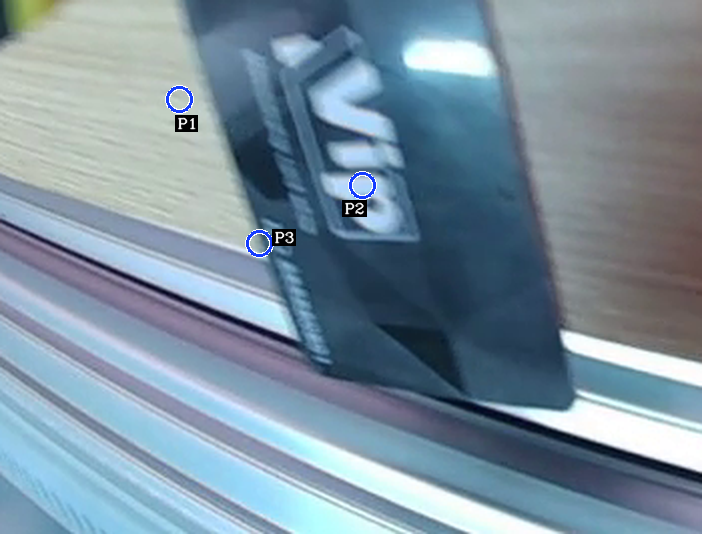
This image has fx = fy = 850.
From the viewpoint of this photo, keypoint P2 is 4.7 inches away.
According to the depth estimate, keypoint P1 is 5.4 inches from the camera.
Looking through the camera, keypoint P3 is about 5.6 inches away.
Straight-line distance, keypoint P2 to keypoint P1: 1.5 inches.
